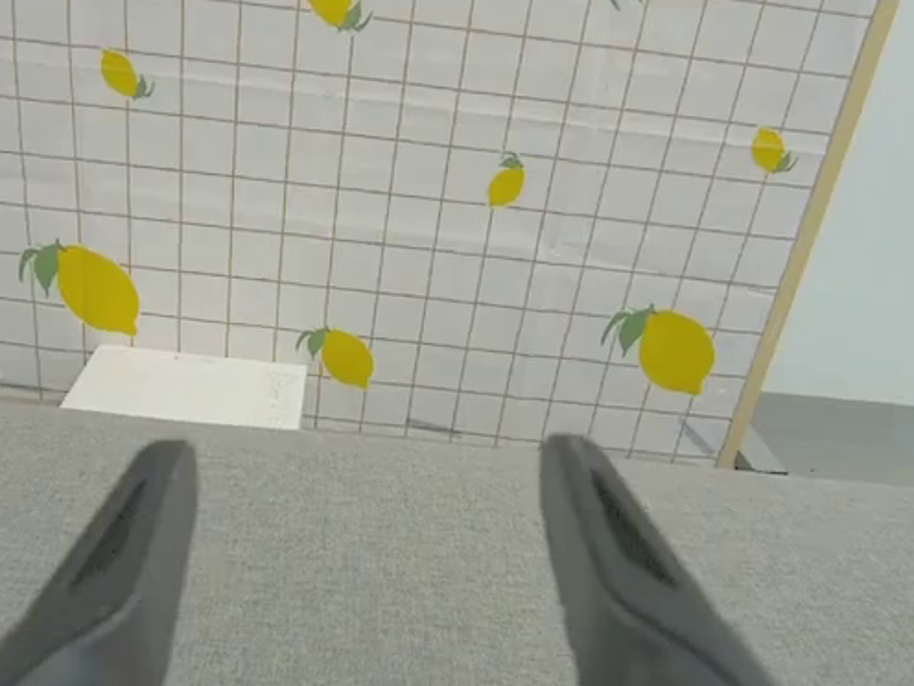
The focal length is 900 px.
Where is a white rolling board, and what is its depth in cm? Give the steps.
Location: (225, 391)
Opposite edges: (79, 376), (303, 399)
Size in the image = √((303 − 79)² + (399 − 376)²) = 225 px
Actual size ≈ 22.4 cm
Distance from the camera = focal length × actual size / size in the image = 900 × 22.4 / 225 = 89.6 cm
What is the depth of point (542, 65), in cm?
78.8
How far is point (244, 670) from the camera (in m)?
0.281
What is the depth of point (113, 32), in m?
0.785
